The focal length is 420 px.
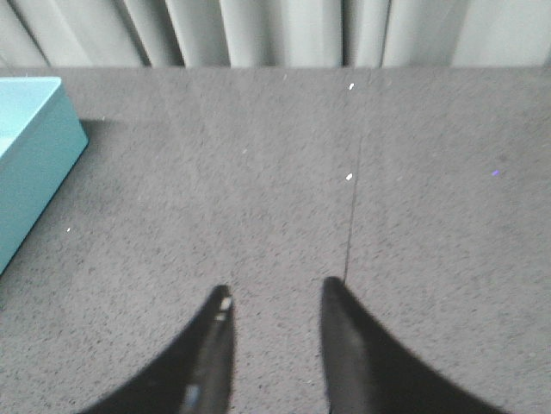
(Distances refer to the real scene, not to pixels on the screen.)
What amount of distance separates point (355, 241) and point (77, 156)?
0.41 metres

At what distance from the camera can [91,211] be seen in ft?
1.76

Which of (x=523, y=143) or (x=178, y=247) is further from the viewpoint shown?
(x=523, y=143)

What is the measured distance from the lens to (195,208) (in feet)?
1.70

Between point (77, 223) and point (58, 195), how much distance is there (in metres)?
0.07

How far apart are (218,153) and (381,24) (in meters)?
0.30

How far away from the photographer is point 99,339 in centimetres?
42.1

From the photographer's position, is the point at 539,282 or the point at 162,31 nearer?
the point at 539,282

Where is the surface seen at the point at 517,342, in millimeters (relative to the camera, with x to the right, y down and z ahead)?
(211, 125, 368)

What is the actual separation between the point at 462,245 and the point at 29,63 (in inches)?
31.25

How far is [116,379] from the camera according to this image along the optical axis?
0.39 m

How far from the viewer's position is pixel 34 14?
0.72 m

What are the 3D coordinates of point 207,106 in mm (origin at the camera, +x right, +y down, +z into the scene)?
(-100, -138, 650)

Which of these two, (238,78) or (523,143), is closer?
(523,143)

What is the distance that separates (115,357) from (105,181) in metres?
0.25

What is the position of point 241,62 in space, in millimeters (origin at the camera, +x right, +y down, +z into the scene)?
(-52, -222, 703)

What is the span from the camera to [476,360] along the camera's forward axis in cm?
36.4

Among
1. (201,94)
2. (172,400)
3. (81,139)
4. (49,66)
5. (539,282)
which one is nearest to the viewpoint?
(172,400)

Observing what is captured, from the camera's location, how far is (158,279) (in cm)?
45.9

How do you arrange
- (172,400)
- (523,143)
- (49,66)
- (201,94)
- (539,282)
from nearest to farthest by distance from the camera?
(172,400) → (539,282) → (523,143) → (201,94) → (49,66)

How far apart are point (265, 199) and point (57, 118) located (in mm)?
291

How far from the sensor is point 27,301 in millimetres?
462

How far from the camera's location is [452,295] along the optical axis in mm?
403
